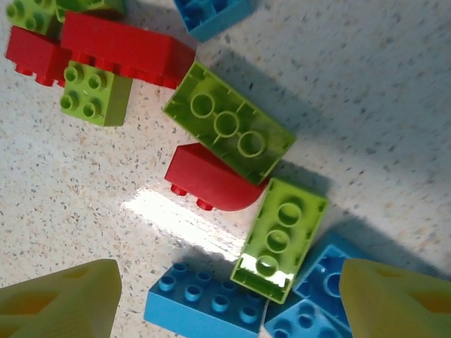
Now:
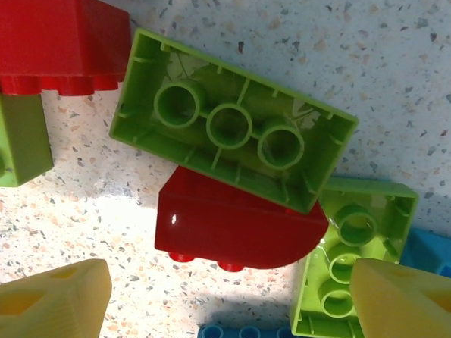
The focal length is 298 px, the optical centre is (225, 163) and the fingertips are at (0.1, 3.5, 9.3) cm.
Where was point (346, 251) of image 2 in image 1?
[280, 229]
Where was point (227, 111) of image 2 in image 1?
[227, 115]
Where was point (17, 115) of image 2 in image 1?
[118, 88]
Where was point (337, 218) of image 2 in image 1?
[279, 204]
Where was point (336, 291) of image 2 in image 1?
[268, 256]
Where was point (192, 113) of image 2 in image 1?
[209, 111]
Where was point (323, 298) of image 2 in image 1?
[257, 259]
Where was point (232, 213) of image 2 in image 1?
[212, 170]
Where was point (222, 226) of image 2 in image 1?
[205, 176]
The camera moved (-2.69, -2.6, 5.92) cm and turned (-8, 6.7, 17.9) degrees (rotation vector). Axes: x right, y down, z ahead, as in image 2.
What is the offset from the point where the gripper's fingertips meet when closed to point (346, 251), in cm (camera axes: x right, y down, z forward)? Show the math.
Same point in image 1: (280, 229)
Lens distortion: small
With the camera's turn undone = (280, 229) rotated by (8, -6.7, -17.9) degrees = (255, 172)
Parallax in x = 255 - 346 = -91 px
Pixels from centre = 255 - 225 = 30 px
Depth = (focal length * move right - pixels from centre * move ahead) / parallax = (298 * (-2.69) - 30 * 5.92) / (-91) = (-801.62 - 177.6) / (-91) = -979.22 / (-91) = 10.8 cm
Right of the camera = (x - centre x) * depth / focal length = (346 - 225) * 10.8 / 298 = 4.4 cm
Down from the camera = (y - centre y) * depth / focal length = (251 - 163) * 10.8 / 298 = 3.2 cm
From the fingertips = (right, down, depth) - fingertips = (4.4, 3.2, 10.8) - (0.1, 3.5, 9.3) = (4.3, -0.3, 1.5) cm
If I closed now, would that point be between the fingertips? maybe
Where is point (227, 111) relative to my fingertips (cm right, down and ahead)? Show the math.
Same point in image 1: (227, 115)
Lens distortion: small
With the camera's turn undone = (227, 115) rotated by (8, -6.7, -17.9) degrees = (170, 78)
Parallax in x = 170 - 227 = -57 px
Pixels from centre = 170 - 225 = -55 px
Depth = (focal length * move right - pixels from centre * move ahead) / parallax = (298 * (-2.69) - (-55) * 5.92) / (-57) = (-801.62 - (-325.6)) / (-57) = -476.02 / (-57) = 8.4 cm
Right of the camera = (x - centre x) * depth / focal length = (227 - 225) * 8.4 / 298 = 0.1 cm
Down from the camera = (y - centre y) * depth / focal length = (111 - 163) * 8.4 / 298 = -1.5 cm
From the fingertips = (right, down, depth) - fingertips = (0.1, -1.5, 8.4) - (0.1, 3.5, 9.3) = (0.0, -5.0, -0.9) cm
If I closed now, would that point be between the fingertips? no
